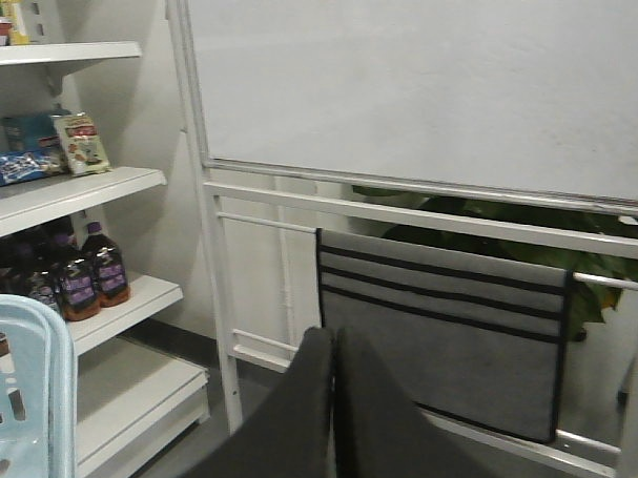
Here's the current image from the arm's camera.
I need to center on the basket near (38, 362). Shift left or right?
Left
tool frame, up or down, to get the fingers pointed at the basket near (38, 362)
Down
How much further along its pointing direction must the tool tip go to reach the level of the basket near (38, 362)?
0.197 meters
